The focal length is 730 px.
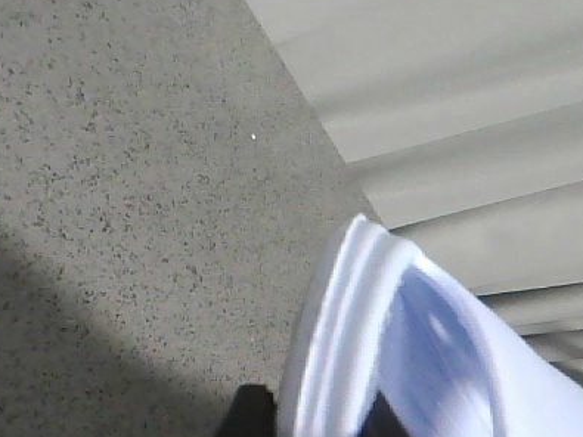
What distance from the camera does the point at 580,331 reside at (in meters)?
1.029

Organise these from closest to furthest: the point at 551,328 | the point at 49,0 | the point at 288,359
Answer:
1. the point at 288,359
2. the point at 49,0
3. the point at 551,328

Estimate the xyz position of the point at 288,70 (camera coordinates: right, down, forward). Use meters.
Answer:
(-0.002, -0.128, 0.630)

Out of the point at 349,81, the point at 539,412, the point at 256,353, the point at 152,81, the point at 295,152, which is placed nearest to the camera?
the point at 539,412

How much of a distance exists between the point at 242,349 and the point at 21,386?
18.9 cm

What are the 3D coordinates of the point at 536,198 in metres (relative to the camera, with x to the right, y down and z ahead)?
(0.269, -0.022, 0.794)

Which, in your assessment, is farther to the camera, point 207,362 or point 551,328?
point 551,328

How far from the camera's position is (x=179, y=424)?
393 mm

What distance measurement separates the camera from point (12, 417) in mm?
291

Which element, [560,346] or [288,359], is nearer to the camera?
[288,359]

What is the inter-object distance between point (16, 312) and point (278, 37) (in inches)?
14.45

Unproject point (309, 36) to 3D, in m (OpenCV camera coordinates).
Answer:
(0.015, -0.151, 0.607)

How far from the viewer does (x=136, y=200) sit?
39.2 cm

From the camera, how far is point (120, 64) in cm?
40.1

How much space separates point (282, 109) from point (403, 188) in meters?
0.213

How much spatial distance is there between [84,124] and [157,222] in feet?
0.229

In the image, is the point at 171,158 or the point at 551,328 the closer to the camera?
the point at 171,158

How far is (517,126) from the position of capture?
2.321ft

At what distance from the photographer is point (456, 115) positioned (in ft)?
2.151

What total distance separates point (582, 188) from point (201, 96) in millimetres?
475

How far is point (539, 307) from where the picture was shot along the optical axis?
96.4 centimetres

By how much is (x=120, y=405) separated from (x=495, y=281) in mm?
629

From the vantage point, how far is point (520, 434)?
13.5cm
